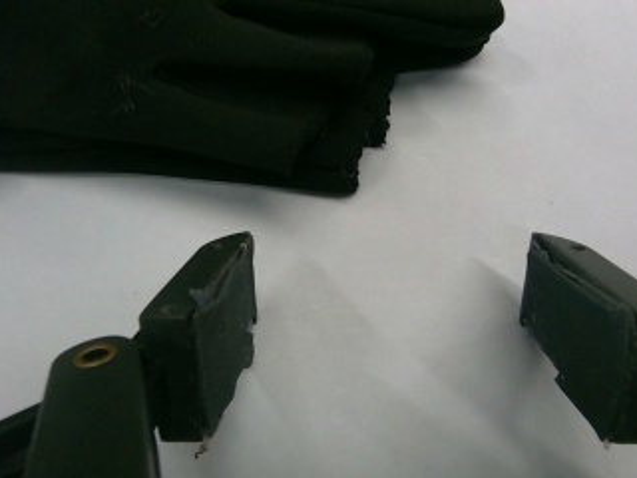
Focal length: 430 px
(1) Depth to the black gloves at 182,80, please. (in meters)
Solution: The black gloves at 182,80 sits about 0.123 meters away.
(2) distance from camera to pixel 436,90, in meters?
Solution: 0.143 meters or so.
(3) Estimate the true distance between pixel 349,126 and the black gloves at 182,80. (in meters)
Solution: Estimated: 0.048 meters.
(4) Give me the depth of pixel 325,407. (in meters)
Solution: Close to 0.098 meters.
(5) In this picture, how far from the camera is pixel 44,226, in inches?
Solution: 5.0 inches or so.
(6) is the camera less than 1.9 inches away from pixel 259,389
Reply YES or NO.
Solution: NO
